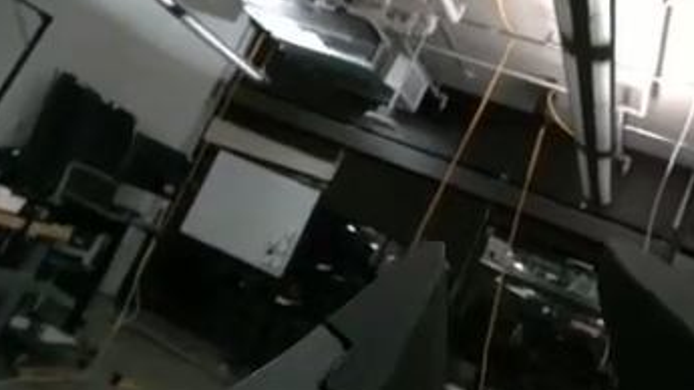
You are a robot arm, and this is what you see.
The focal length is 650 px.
In this image, is the spot at pixel (169, 328) over 10m away from the camera?
no
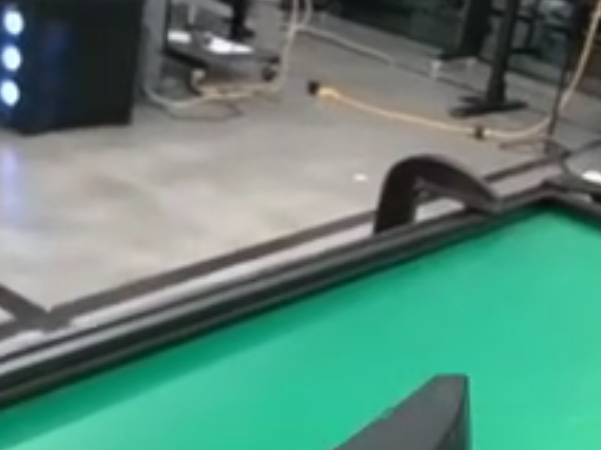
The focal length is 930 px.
In this image, is the spot at pixel (474, 365) over 0.2m away from the camera?
yes
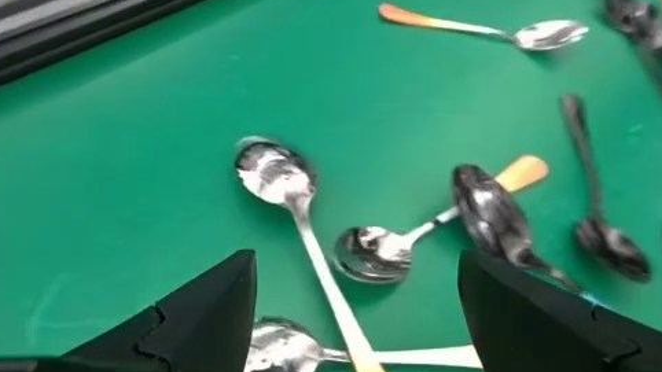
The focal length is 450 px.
In this image, is the spot at pixel (105, 315) over 0.12m away from the camera?
yes
